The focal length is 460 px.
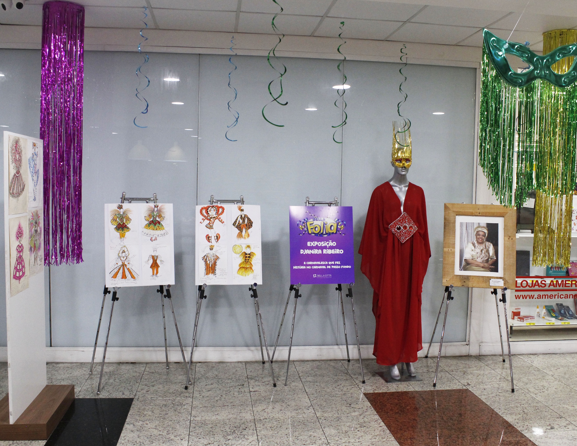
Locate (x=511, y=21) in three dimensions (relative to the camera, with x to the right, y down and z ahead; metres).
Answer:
(1.59, -1.43, 3.27)

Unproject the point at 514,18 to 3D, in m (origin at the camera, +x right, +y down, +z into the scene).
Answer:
(1.57, -1.42, 3.19)

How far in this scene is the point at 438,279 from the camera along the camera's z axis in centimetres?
397

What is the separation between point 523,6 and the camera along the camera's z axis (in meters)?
2.95

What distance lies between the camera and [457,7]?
9.77 feet

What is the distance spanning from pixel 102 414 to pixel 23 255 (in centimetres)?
108

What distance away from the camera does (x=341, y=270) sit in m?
3.41

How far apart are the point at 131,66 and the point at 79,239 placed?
142cm

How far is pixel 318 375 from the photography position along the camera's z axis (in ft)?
11.4

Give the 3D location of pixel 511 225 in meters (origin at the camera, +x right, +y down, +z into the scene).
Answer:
(1.65, 0.02, 3.40)

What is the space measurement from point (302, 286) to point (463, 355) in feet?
5.09

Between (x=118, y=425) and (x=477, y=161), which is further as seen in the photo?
(x=477, y=161)

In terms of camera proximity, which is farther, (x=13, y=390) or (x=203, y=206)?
(x=203, y=206)

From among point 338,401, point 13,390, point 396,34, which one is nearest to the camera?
point 13,390

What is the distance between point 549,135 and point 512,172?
313mm

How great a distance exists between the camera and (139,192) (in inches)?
144

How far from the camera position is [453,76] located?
12.8 feet

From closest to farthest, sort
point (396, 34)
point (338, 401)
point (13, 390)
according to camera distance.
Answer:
point (13, 390) < point (338, 401) < point (396, 34)

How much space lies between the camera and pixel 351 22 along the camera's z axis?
11.0 feet

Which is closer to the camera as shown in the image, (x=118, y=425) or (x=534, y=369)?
(x=118, y=425)

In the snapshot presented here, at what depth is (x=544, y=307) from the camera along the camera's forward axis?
4293 mm

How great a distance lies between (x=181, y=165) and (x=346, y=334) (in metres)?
1.90

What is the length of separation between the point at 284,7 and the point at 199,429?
107 inches
